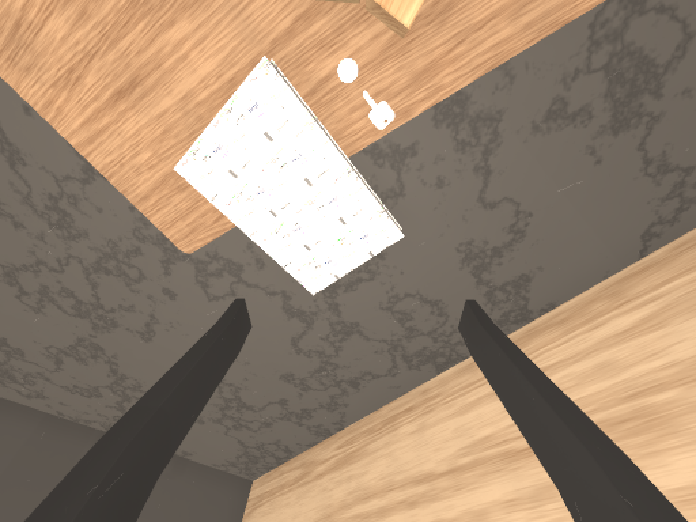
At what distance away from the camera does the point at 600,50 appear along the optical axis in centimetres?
24.3

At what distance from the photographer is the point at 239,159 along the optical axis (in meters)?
0.287

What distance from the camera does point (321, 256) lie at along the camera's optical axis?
34.9 centimetres

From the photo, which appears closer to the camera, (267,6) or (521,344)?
(267,6)

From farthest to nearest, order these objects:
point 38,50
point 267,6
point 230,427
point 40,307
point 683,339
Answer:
point 230,427 → point 40,307 → point 683,339 → point 38,50 → point 267,6

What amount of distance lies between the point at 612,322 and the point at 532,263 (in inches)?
4.78

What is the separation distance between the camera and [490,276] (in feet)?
1.258

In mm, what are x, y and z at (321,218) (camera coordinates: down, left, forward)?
(-53, 33, 320)

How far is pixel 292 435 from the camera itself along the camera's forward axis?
26.55 inches

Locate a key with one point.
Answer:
[379, 112]

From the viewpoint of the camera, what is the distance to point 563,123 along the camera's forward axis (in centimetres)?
27.5

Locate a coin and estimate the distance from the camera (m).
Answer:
(347,70), 0.257 m

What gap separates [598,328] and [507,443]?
0.661 feet

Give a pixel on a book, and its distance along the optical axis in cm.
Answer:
[288,182], 29.8 cm

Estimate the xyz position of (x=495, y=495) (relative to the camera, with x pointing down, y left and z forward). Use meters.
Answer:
(0.306, -0.193, 0.337)

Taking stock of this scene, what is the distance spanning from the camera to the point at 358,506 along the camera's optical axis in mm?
489

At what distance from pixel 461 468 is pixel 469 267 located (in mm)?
302

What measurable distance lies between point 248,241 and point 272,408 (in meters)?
0.446

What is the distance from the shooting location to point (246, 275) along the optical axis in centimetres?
40.3

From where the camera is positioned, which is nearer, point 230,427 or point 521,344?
point 521,344
